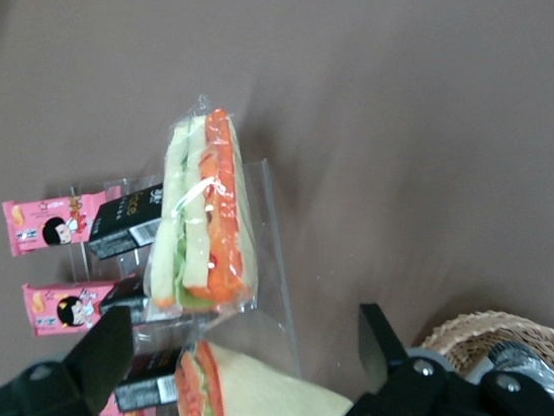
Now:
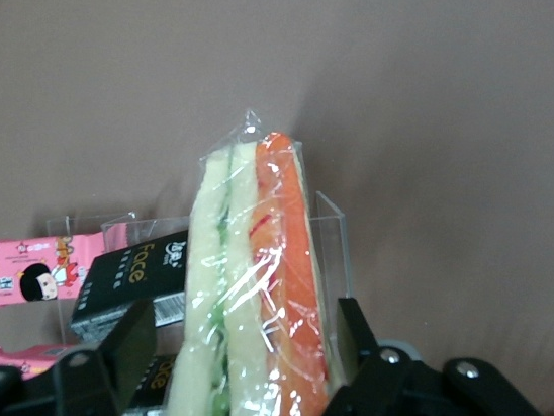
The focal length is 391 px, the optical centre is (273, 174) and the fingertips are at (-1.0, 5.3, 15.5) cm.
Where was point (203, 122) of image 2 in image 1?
[175, 108]
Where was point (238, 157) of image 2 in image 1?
[194, 125]
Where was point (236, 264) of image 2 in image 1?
[190, 182]
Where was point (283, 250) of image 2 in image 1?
[218, 171]
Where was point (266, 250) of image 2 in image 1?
[208, 172]
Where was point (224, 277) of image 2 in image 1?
[184, 188]
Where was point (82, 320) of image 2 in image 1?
[96, 239]
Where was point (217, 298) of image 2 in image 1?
[179, 199]
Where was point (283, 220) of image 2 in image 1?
[219, 156]
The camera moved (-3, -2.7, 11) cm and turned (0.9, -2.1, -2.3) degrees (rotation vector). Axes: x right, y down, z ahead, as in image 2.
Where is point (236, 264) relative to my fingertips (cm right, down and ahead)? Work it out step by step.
Match in image 1: (190, 182)
Lens distortion: small
Corrected for the turn = (190, 182) rotated by (-0.9, 2.1, 2.3) degrees = (204, 185)
Shift in y = 185 − 264 = -79 px
Pixels from centre = 185 − 174 = 11 px
Depth = (focal length × move down − pixels from centre × move ahead) / shift = (391 × (-2.7) − 11 × 11) / (-79) = (-1055.7 − 121) / (-79) = -1176.7 / (-79) = 14.9 cm
Right of the camera = (x − centre x) × depth / focal length = (236 − 273) × 14.9 / 391 = -1.4 cm
Down from the camera = (y − centre y) × depth / focal length = (264 − 174) × 14.9 / 391 = 3.4 cm
Offset = (right, down, depth) − fingertips = (-1.4, 3.4, 14.9) − (-1.0, 5.3, 15.5) = (-0.4, -1.9, -0.6) cm
Would the fingertips close on that exact spot? no
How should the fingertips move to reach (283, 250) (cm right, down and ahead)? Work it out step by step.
Match in image 1: (218, 171)
Lens distortion: small
Corrected for the turn = (218, 171) rotated by (-0.9, 2.1, 2.3) degrees = (233, 175)
Shift in y = 175 − 250 = -75 px
Pixels from centre = 175 − 174 = 1 px
Depth = (focal length × move down − pixels from centre × move ahead) / shift = (391 × (-2.7) − 1 × 11) / (-75) = (-1055.7 − 11) / (-75) = -1066.7 / (-75) = 14.2 cm
Right of the camera = (x − centre x) × depth / focal length = (283 − 273) × 14.2 / 391 = 0.4 cm
Down from the camera = (y − centre y) × depth / focal length = (250 − 174) × 14.2 / 391 = 2.8 cm
Offset = (right, down, depth) − fingertips = (0.4, 2.8, 14.2) − (-1.0, 5.3, 15.5) = (1.4, -2.5, -1.3) cm
Would the fingertips close on that exact spot? no
